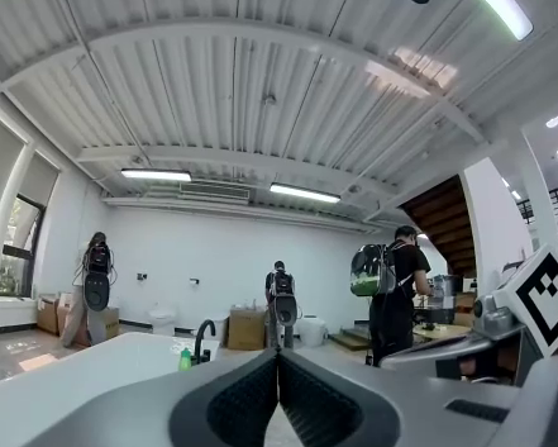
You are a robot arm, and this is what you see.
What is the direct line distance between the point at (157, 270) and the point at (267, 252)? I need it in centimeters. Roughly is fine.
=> ~223 centimeters
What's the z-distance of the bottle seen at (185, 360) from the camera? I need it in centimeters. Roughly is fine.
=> ~42 centimeters
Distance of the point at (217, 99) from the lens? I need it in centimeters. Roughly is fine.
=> ~184 centimeters
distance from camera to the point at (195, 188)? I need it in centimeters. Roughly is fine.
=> ~315 centimeters
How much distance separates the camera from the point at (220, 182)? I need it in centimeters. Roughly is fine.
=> ~316 centimeters
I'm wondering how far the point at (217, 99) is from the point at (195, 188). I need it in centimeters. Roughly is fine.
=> ~168 centimeters
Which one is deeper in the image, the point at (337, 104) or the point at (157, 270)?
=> the point at (157, 270)
